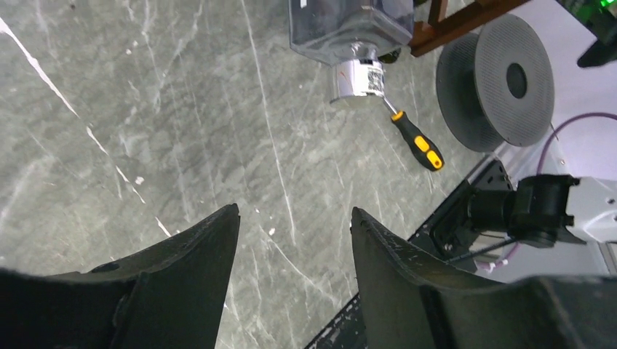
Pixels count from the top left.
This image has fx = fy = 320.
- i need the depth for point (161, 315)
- 7 cm
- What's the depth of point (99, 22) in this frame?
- 28 cm
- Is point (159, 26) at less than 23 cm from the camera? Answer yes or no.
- no
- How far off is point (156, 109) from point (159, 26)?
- 8 cm
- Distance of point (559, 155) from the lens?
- 62 cm
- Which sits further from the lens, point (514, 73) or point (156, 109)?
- point (514, 73)
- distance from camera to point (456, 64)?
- 50 cm
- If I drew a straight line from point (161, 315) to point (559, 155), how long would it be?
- 77 cm
